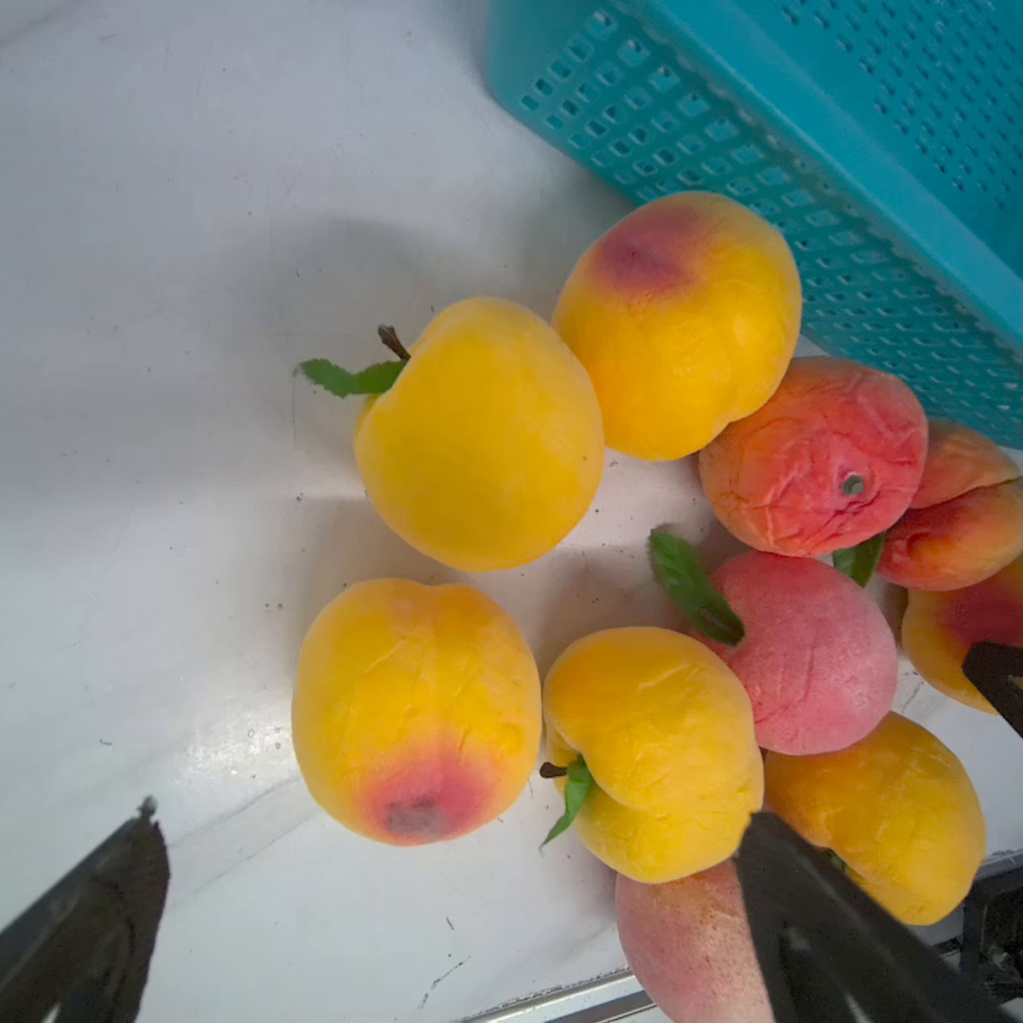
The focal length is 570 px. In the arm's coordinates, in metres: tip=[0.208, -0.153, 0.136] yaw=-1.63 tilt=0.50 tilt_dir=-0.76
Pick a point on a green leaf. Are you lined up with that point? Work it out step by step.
Green leaf: pixel (676, 563)
Where the gripper would land: (360, 702)
Offset right in the picture ≈ 0.148 m
Offset up in the picture ≈ 0.016 m
Picture right, in the arm's axes = (cos(yaw), sin(yaw)) = (cos(-1.63), sin(-1.63)) = (-0.059, -0.998)
Picture up, in the arm's axes = (-sin(yaw), cos(yaw)) = (0.998, -0.059)
Move = offset right · picture right + offset up · picture up = 0.148 · (-0.059, -0.998) + 0.016 · (0.998, -0.059) = (0.007, -0.149) m
Goal = tip + move = (0.208, -0.153) + (0.007, -0.149) = (0.215, -0.302) m
Length of the move = √(0.007² + (-0.149)²) = 0.149 m
Lined up (within 0.02 m)? 0.149 ≥ 0.02, so no
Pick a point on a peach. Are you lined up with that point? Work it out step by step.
Peach: pixel (812, 474)
Where the gripper would land: (360, 702)
Offset right in the picture ≈ 0.156 m
Offset up in the picture ≈ 0.051 m
Picture right, in the arm's axes = (cos(yaw), sin(yaw)) = (cos(-1.63), sin(-1.63)) = (-0.059, -0.998)
Picture up, in the arm's axes = (-sin(yaw), cos(yaw)) = (0.998, -0.059)
Move = offset right · picture right + offset up · picture up = 0.156 · (-0.059, -0.998) + 0.051 · (0.998, -0.059) = (0.042, -0.159) m
Goal = tip + move = (0.208, -0.153) + (0.042, -0.159) = (0.250, -0.312) m
Length of the move = √(0.042² + (-0.159)²) = 0.164 m
Lined up (within 0.02 m)? 0.164 ≥ 0.02, so no
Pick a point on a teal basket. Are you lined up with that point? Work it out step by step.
Teal basket: pixel (983, 158)
Where the gripper would land: (360, 702)
Offset right in the picture ≈ 0.324 m
Offset up in the picture ≈ 0.194 m
Picture right, in the arm's axes = (cos(yaw), sin(yaw)) = (cos(-1.63), sin(-1.63)) = (-0.059, -0.998)
Picture up, in the arm's axes = (-sin(yaw), cos(yaw)) = (0.998, -0.059)
Move = offset right · picture right + offset up · picture up = 0.324 · (-0.059, -0.998) + 0.194 · (0.998, -0.059) = (0.174, -0.335) m
Goal = tip + move = (0.208, -0.153) + (0.174, -0.335) = (0.382, -0.488) m
Length of the move = √(0.174² + (-0.335)²) = 0.377 m
Lined up (within 0.02 m)? 0.377 ≥ 0.02, so no
